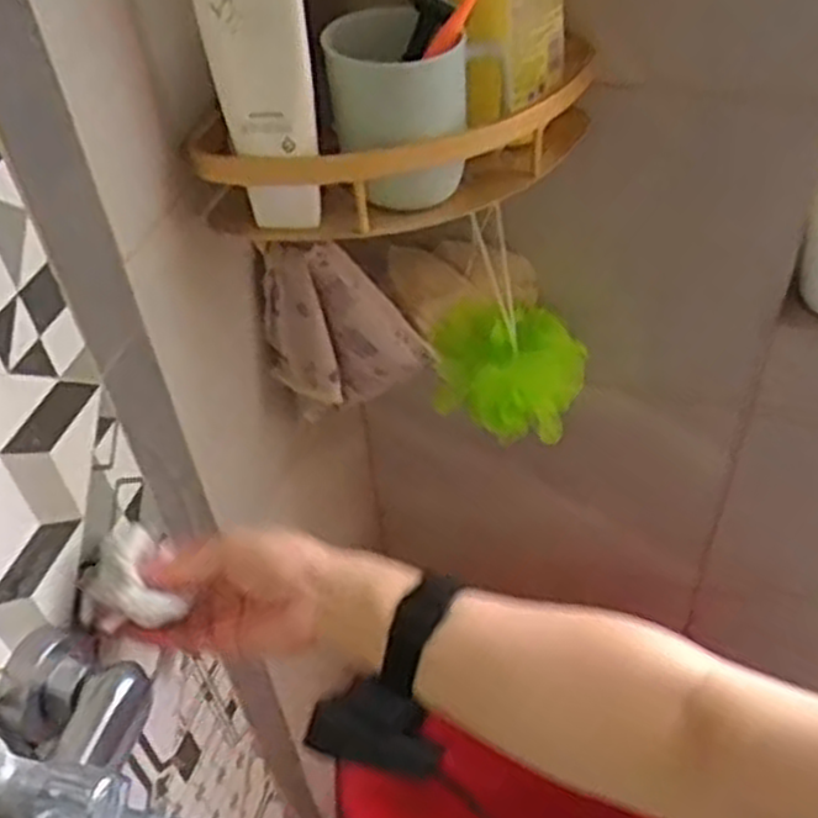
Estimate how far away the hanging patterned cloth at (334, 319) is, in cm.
71.1
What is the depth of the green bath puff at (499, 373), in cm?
79.4
